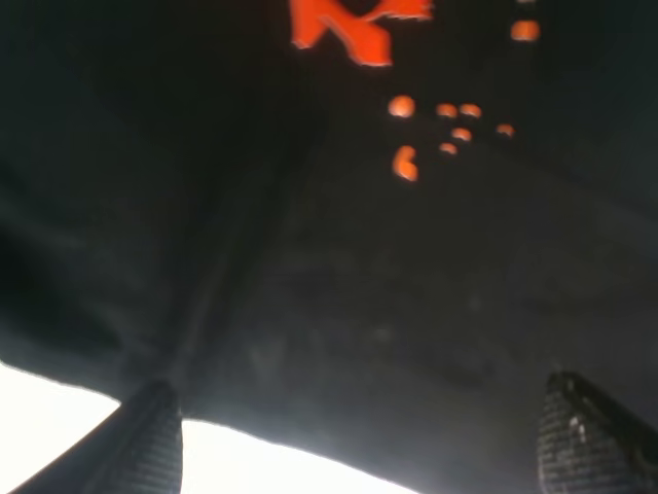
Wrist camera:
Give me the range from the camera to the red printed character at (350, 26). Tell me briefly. That's 16.6 cm.
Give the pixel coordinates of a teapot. No teapot in view, so I can't say.
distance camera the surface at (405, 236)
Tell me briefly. I'd estimate 18.0 cm.
